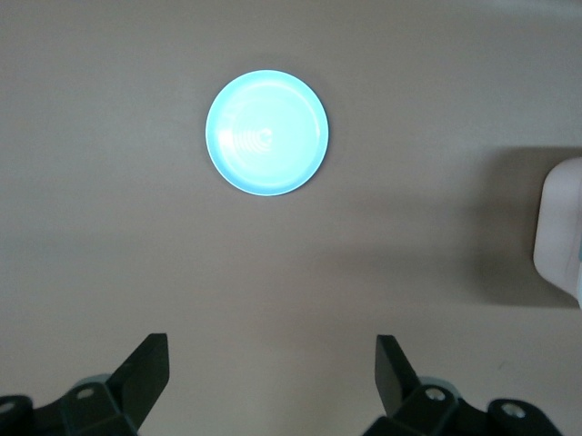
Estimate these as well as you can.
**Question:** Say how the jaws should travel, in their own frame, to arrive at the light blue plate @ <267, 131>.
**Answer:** left 3.0 cm, up 16.8 cm and forward 39.3 cm

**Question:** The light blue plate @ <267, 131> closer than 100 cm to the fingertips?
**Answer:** yes

